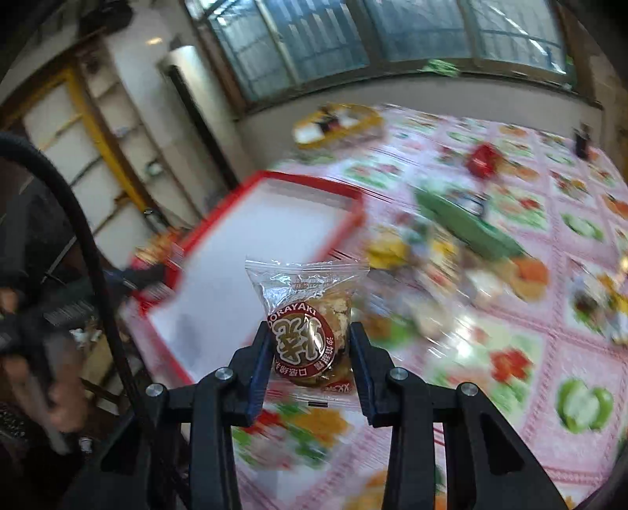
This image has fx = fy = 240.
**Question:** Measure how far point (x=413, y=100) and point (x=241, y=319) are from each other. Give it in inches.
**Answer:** Around 54.3 inches

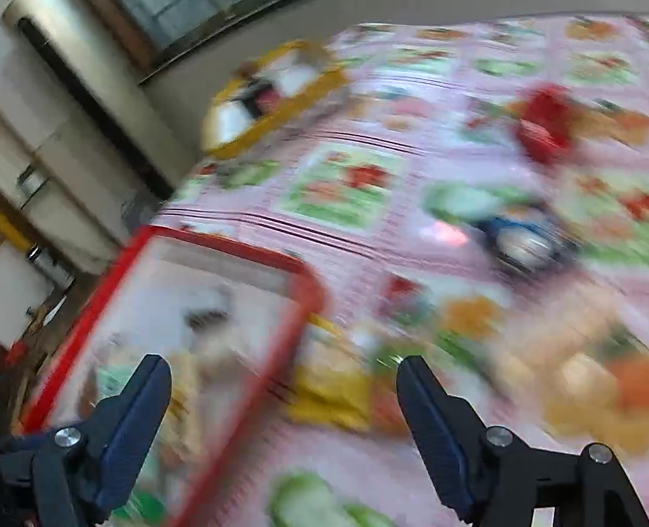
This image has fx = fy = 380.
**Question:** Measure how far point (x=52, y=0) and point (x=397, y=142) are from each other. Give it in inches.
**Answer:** Around 76.6 inches

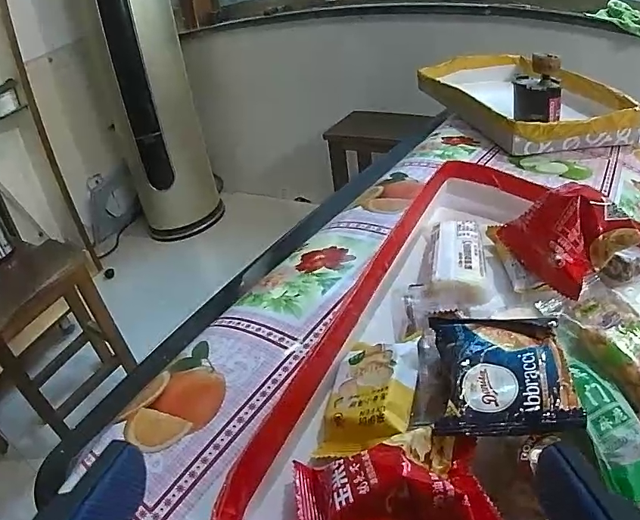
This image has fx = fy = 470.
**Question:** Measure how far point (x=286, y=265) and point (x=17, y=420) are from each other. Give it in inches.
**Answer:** Around 57.2 inches

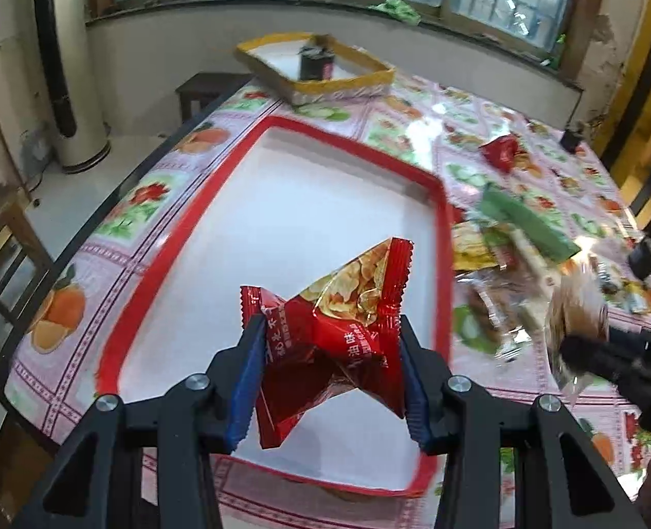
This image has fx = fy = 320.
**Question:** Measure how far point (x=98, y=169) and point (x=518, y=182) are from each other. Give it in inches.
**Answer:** Around 77.9 inches

